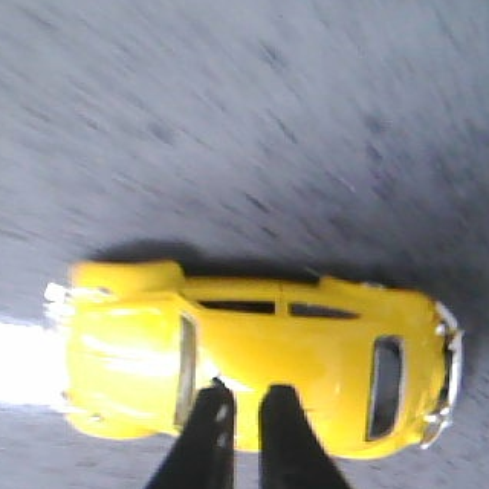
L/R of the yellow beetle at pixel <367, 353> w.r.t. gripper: right
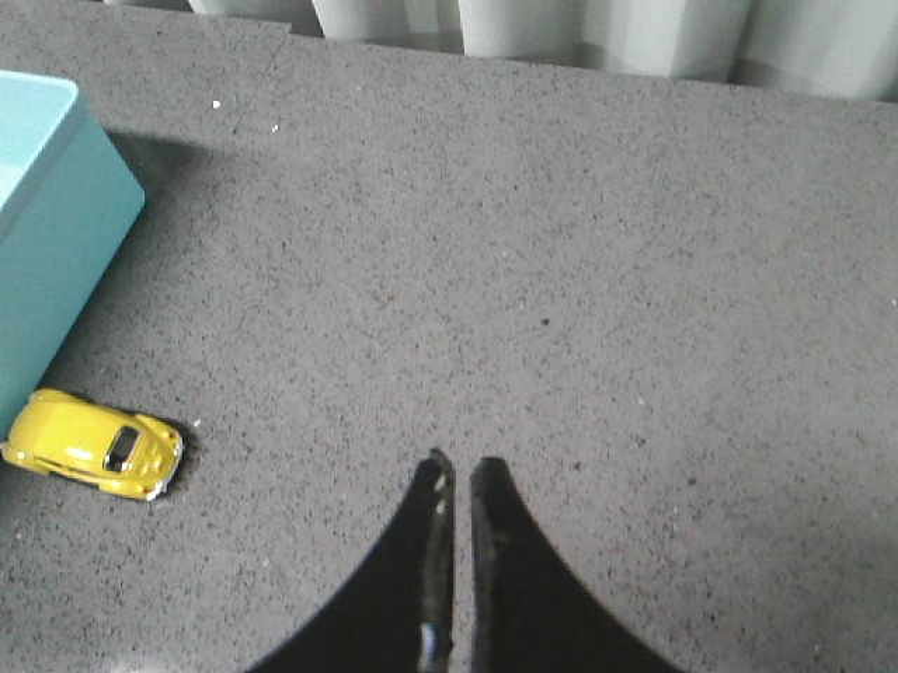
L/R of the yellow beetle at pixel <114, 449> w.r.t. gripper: left
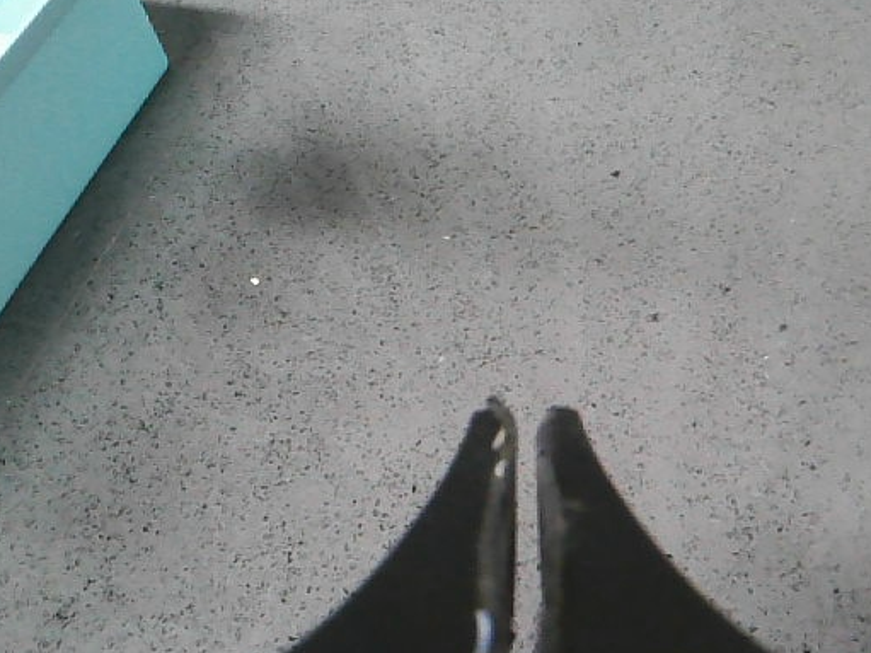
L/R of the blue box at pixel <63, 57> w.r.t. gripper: left
